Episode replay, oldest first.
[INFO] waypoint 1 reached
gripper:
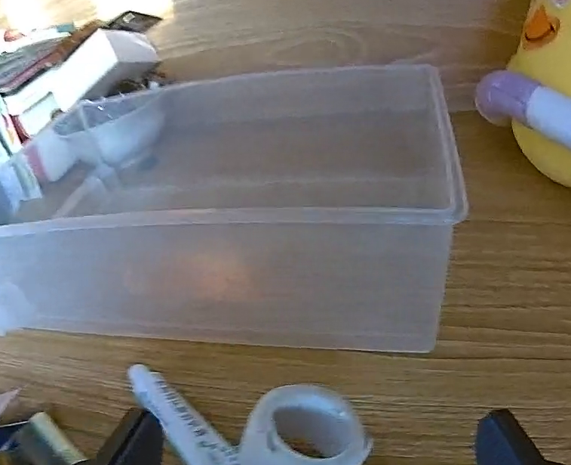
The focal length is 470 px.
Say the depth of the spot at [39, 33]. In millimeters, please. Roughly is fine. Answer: 361
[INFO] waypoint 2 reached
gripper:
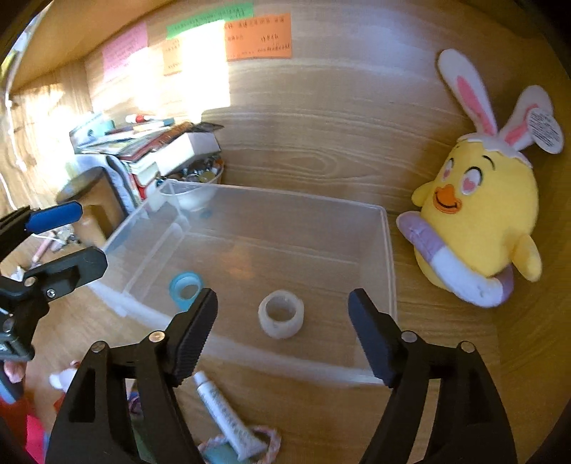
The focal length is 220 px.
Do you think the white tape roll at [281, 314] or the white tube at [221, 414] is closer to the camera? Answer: white tube
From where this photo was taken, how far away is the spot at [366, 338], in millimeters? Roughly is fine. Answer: 83
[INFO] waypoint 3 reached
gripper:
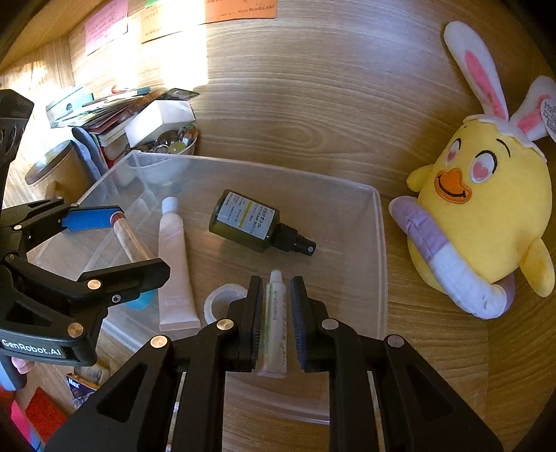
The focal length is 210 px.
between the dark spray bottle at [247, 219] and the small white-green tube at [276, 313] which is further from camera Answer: dark spray bottle
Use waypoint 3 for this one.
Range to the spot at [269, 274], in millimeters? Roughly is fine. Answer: 186
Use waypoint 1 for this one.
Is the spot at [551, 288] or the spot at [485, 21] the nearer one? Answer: spot at [551, 288]
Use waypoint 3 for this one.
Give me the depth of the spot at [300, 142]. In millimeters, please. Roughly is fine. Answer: 254
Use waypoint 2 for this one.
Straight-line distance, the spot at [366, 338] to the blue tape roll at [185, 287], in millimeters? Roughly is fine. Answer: 188
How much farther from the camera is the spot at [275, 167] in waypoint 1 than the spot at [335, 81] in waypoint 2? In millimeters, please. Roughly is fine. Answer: 105
